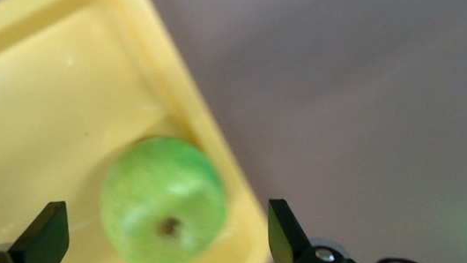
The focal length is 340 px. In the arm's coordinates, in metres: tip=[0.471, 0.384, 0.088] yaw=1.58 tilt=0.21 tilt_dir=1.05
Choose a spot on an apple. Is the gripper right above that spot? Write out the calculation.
Apple: pixel (164, 208)
Going straight down, the gripper lands at: (159, 167)
Gap right in the picture ≈ 0.001 m
Gap up in the picture ≈ -0.017 m
Picture right, in the arm's axes = (cos(yaw), sin(yaw)) = (cos(1.58), sin(1.58)) = (-0.009, 1.000)
Picture up, in the arm's axes = (-sin(yaw), cos(yaw)) = (-1.000, -0.009)
Move = gap right * picture right + gap up * picture up = 0.001 * (-0.009, 1.000) + (-0.017) * (-1.000, -0.009) = (0.017, 0.001) m
Target = tip + move = (0.471, 0.384) + (0.017, 0.001) = (0.488, 0.385) m
Length of the move = sqrt(0.017^2 + 0.001^2) = 0.017 m
Lined up (within 0.02 m)? 0.017 < 0.02, so yes
